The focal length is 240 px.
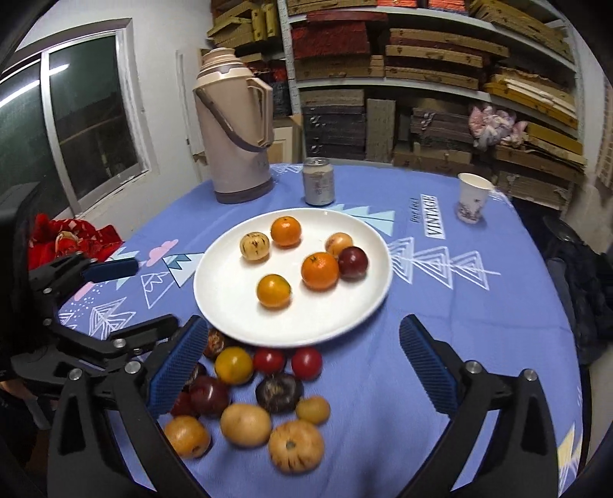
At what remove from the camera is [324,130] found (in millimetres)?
1321

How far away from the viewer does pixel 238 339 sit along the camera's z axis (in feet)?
0.686

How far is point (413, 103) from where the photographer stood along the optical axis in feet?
3.396

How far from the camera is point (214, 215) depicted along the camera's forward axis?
1.671 feet

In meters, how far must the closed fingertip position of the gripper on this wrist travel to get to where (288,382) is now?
0.099

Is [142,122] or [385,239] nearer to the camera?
[385,239]

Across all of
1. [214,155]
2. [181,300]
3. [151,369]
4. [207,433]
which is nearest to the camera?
[151,369]

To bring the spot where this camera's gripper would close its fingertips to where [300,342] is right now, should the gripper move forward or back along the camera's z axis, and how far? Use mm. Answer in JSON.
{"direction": "forward", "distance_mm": 73}

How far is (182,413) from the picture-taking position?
0.157 meters

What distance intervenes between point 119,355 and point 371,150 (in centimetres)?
147.7

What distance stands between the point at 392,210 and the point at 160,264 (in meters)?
0.461

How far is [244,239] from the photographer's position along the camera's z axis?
32.7cm

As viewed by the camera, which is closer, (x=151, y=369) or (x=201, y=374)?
(x=151, y=369)

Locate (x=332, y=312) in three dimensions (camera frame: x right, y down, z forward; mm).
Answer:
(34, 68, 260)

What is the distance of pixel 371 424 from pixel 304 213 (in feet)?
1.070

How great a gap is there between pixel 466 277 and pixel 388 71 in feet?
3.988

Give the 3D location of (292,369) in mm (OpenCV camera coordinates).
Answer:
(-10, 110, 202)

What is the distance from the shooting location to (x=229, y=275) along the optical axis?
0.328m

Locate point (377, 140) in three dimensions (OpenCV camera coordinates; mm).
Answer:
(445, -667, 1242)

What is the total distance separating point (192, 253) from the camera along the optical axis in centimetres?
39.9

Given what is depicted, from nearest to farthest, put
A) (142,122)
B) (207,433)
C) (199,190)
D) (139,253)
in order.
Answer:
(207,433), (139,253), (199,190), (142,122)

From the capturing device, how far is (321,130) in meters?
1.326

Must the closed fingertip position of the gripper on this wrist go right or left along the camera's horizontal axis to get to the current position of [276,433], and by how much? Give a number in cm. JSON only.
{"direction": "left", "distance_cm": 2.2}

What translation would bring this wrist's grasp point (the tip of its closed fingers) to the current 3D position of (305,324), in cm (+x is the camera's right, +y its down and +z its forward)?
(0.1, 4.3, 12.2)

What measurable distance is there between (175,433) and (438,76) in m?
1.504

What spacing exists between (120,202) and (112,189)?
0.388 feet
